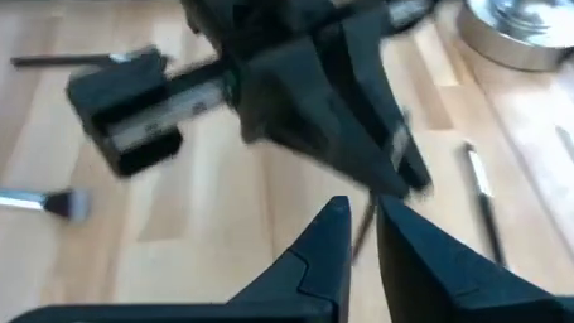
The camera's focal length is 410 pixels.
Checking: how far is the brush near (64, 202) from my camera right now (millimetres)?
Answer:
269 mm.
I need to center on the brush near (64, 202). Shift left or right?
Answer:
Left.
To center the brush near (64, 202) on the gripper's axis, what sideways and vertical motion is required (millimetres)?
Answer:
Left 186 mm; down 74 mm.
